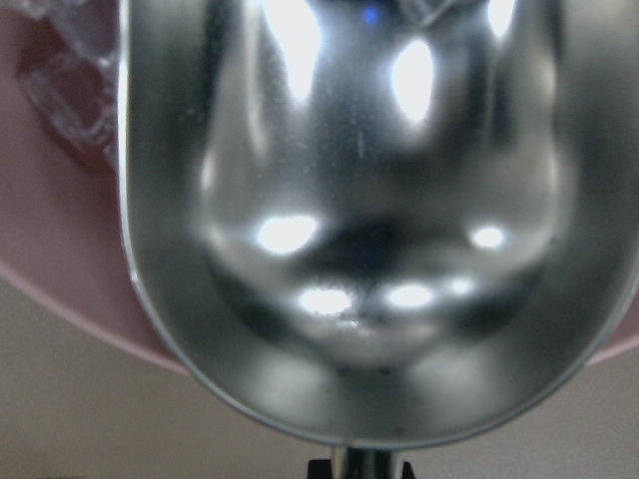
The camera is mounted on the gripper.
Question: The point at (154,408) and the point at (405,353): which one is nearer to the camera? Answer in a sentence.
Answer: In the comparison between the point at (154,408) and the point at (405,353), the closer to the camera is the point at (405,353).

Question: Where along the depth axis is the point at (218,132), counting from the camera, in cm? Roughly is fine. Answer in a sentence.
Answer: From where the picture was taken, the point at (218,132) is about 10 cm away.

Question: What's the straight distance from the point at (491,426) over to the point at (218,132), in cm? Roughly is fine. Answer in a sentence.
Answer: A straight line from the point at (491,426) to the point at (218,132) would be 8 cm long.

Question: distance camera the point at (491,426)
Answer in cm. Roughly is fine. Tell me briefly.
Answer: The depth of the point at (491,426) is 9 cm.

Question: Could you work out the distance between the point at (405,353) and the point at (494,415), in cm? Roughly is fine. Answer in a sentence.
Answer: The segment joining the point at (405,353) and the point at (494,415) has a length of 2 cm.

